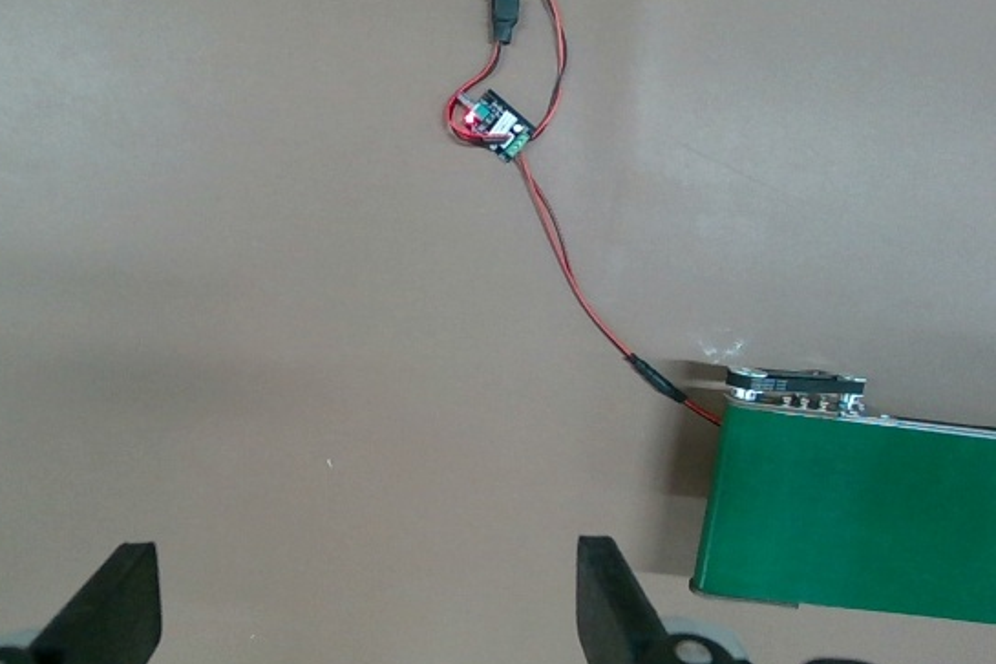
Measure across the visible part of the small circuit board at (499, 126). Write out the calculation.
True span ≈ 5.0 cm
Edge pixels: (474, 104), (522, 147)
Span in pixels = √((522 − 474)² + (147 − 104)²) = 64 px
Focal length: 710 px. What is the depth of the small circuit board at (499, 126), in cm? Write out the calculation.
Distance = focal length × true span / span in pixels = 710 × 5.0 / 64 = 55.5 cm
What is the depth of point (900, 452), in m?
0.530
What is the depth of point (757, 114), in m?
0.566
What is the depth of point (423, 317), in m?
0.580
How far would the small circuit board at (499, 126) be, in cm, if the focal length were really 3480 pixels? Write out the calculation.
Distance = focal length × true span / span in pixels = 3480 × 5.0 / 64 = 271.9 cm
